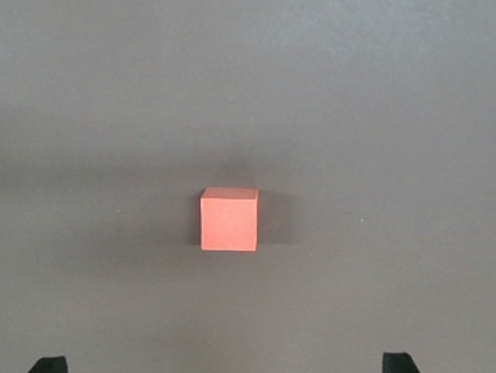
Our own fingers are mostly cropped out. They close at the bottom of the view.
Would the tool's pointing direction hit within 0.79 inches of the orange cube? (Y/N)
N
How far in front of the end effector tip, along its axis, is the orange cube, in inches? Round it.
17 inches
